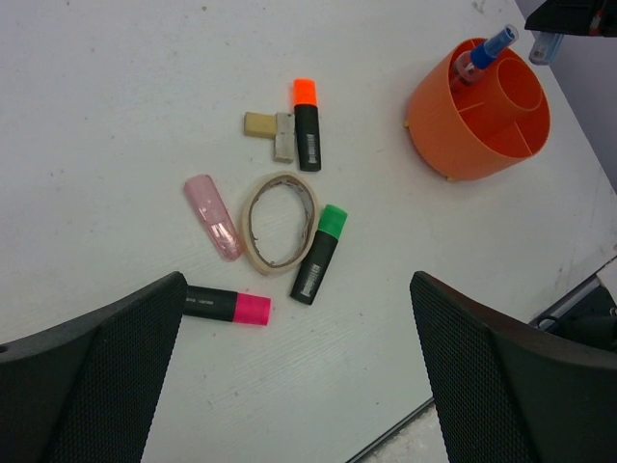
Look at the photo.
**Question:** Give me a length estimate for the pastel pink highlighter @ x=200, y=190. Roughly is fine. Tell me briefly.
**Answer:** close to 9 cm

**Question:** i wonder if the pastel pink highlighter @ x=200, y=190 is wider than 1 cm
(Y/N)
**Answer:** Y

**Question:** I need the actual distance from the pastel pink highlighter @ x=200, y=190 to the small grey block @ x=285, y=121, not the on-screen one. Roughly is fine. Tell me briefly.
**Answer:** My estimate is 12 cm.

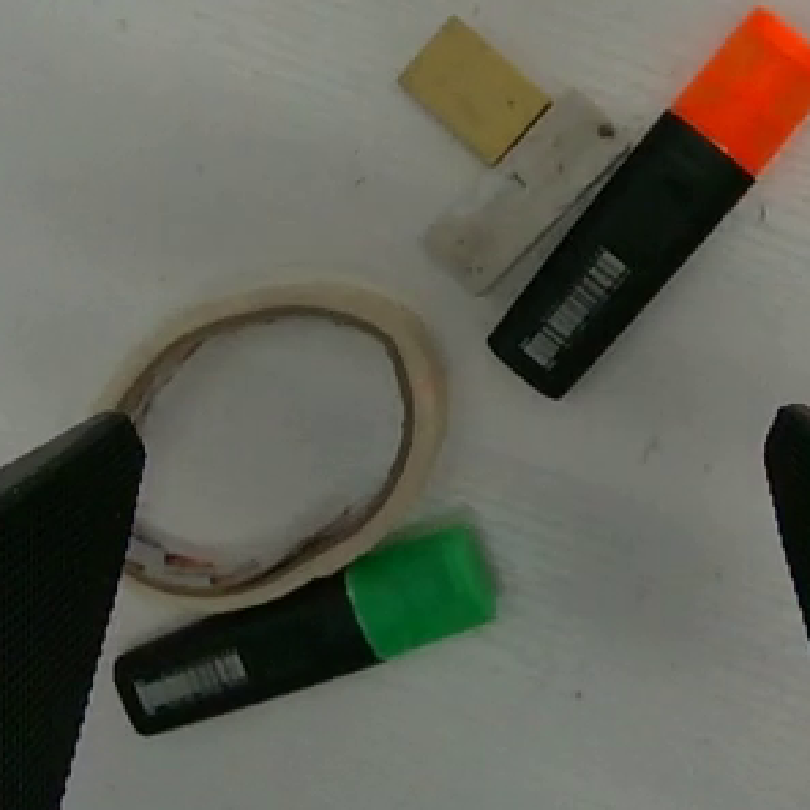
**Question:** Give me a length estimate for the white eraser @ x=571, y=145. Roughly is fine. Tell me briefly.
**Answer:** close to 5 cm

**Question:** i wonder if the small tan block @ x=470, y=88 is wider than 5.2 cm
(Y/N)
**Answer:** N

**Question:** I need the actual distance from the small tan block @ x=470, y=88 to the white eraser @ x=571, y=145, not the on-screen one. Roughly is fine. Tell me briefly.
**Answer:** My estimate is 3 cm.

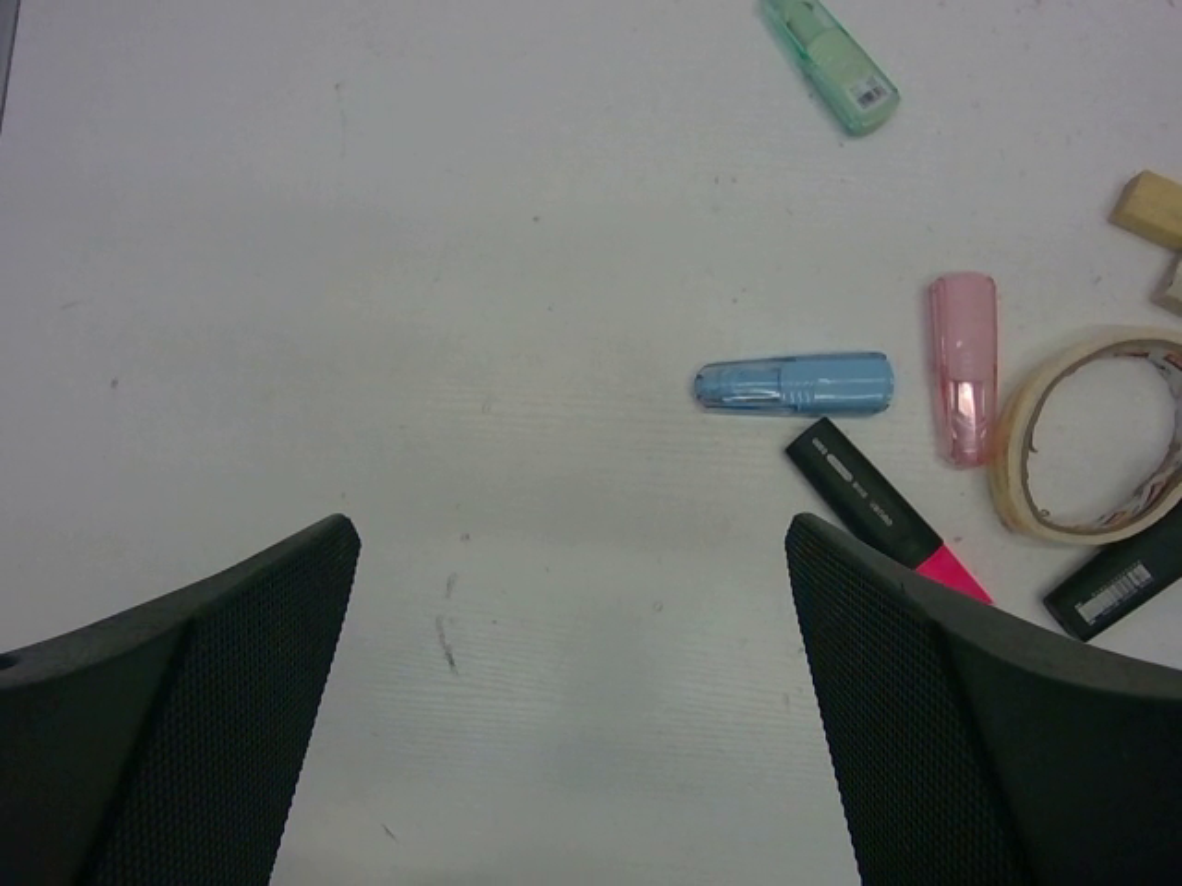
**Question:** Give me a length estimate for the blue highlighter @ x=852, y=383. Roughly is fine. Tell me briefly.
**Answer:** close to 9 cm

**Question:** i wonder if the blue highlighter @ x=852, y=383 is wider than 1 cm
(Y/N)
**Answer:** Y

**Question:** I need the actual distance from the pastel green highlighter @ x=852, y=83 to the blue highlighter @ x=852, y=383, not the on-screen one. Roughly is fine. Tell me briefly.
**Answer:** My estimate is 14 cm.

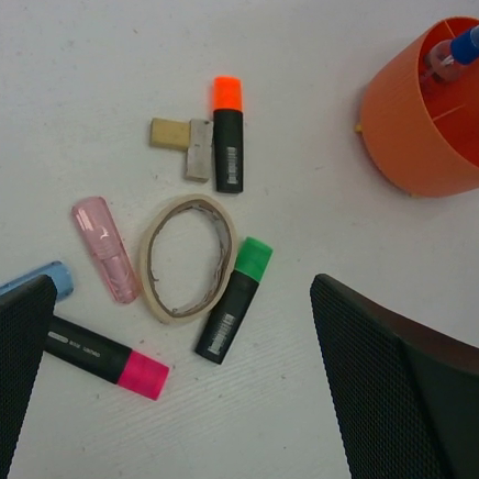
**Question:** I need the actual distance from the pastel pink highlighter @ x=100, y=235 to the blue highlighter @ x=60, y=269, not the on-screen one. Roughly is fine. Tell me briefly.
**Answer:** My estimate is 4 cm.

